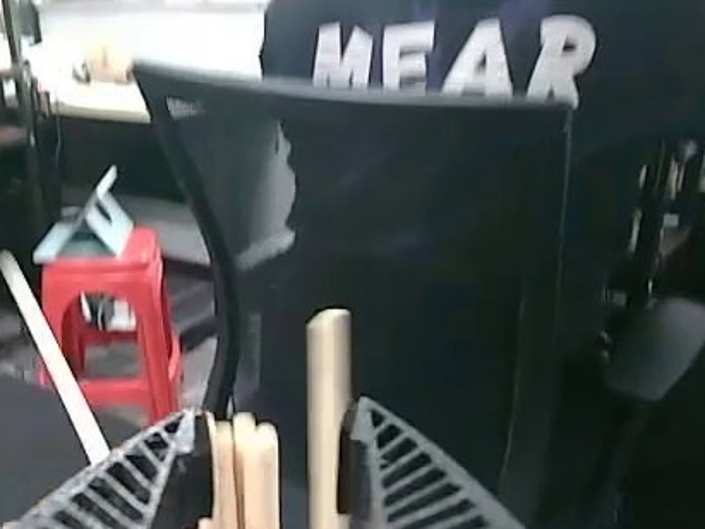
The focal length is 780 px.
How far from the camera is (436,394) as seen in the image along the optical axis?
73.2 cm

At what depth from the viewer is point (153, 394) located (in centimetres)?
152.7

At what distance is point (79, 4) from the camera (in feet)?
6.44

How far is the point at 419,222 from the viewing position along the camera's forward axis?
25.98 inches

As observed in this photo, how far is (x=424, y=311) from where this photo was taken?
0.70 m

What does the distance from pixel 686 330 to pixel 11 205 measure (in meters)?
1.55

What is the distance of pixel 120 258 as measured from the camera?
1466 millimetres

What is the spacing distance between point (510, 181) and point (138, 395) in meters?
1.12

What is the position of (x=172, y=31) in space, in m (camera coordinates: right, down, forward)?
(-0.440, -0.569, 1.893)

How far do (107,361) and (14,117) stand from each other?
2.087ft

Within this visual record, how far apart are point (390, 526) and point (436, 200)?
56.2 centimetres

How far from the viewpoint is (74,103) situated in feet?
5.77

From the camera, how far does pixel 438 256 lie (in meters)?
0.67

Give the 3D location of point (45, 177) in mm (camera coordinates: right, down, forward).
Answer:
(-743, -212, 1833)

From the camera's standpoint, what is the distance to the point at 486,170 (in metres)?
0.63

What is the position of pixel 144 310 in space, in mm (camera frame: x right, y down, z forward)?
(-401, 88, 1474)
